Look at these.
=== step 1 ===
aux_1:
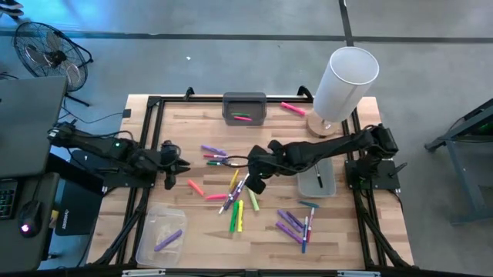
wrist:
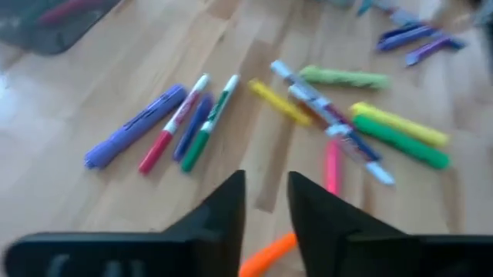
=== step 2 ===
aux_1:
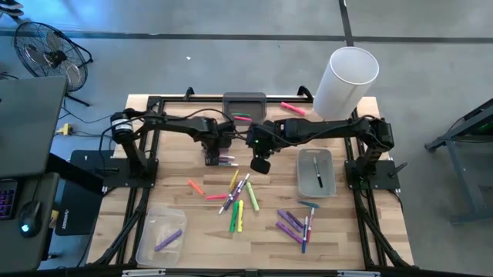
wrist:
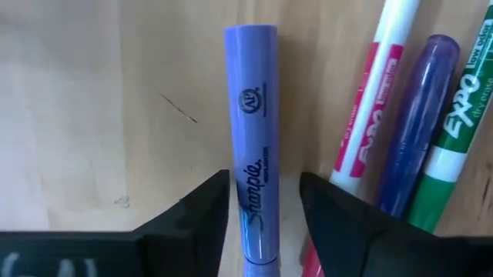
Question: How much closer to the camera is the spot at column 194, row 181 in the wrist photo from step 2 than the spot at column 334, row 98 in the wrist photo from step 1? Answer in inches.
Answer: 8.8 in

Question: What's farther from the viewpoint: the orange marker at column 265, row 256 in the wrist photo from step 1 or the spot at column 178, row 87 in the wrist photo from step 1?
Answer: the spot at column 178, row 87 in the wrist photo from step 1

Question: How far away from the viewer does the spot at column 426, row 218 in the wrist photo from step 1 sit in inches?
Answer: 10.5 in

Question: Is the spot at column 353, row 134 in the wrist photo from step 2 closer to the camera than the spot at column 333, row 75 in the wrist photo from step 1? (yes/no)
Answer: yes

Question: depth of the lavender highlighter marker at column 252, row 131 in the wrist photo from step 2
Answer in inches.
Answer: 3.1 in

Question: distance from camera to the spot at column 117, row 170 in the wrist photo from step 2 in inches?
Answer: 4.3 in

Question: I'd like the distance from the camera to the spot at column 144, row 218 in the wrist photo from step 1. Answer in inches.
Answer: 8.5 in

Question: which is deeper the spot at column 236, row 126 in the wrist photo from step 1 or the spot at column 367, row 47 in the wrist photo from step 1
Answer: the spot at column 367, row 47 in the wrist photo from step 1

